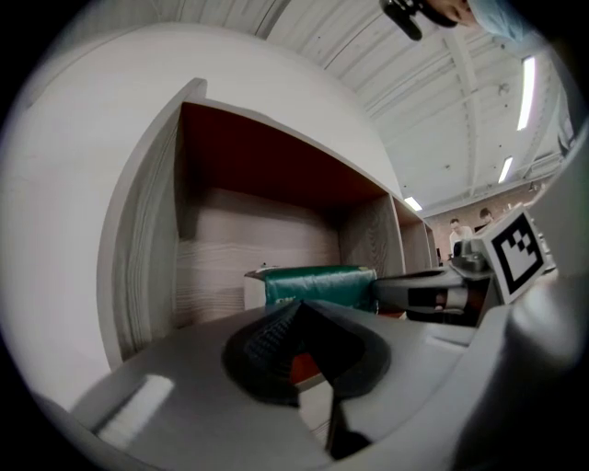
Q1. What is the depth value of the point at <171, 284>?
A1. roughly 12.2 cm

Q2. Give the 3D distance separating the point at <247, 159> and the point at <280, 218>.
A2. roughly 11.9 cm

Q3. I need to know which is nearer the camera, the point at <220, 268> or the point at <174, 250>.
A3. the point at <174, 250>

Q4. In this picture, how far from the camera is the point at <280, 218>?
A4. roughly 24.4 cm

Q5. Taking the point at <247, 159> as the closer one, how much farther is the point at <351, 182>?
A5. roughly 4.7 cm

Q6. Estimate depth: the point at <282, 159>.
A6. roughly 14.8 cm

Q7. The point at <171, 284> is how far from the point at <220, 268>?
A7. roughly 6.6 cm

